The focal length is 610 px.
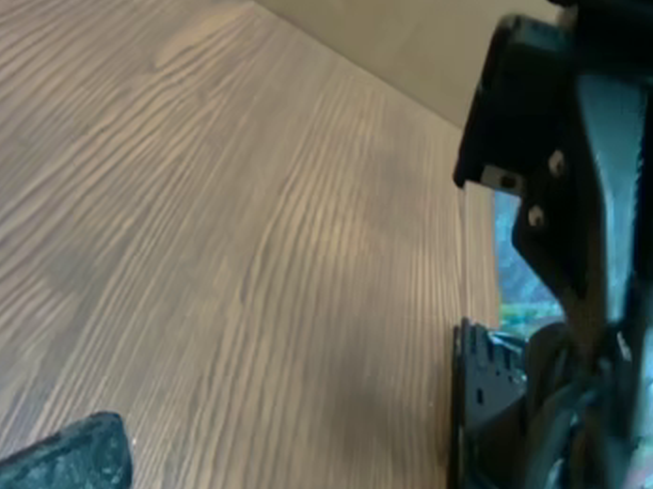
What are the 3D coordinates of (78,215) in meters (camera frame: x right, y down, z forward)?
(-0.176, -0.021, 0.480)

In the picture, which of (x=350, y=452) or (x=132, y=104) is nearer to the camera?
(x=350, y=452)

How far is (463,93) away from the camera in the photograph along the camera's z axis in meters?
0.859

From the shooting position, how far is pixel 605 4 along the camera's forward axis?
6.39 inches

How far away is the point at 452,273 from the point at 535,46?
494 mm

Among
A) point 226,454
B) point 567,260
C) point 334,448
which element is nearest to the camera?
point 567,260

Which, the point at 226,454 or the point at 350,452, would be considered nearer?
the point at 226,454

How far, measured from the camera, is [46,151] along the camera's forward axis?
19.94 inches

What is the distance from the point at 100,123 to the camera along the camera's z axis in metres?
0.554

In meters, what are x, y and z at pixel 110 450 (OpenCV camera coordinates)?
(-0.031, 0.030, 0.096)

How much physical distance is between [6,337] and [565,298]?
1.145 ft

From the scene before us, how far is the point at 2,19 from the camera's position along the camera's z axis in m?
0.582

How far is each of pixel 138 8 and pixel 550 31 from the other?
0.607 meters

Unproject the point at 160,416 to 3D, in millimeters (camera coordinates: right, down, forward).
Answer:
(-101, 108, 408)

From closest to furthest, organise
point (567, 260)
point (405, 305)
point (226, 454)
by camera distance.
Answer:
point (567, 260)
point (226, 454)
point (405, 305)

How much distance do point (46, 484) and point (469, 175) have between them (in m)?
0.173

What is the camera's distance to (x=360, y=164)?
0.702 metres

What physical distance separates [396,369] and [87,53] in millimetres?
403

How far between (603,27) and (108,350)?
0.358 metres

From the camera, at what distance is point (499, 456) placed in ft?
1.432

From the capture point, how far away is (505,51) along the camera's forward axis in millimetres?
176

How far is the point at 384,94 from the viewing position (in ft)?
2.775
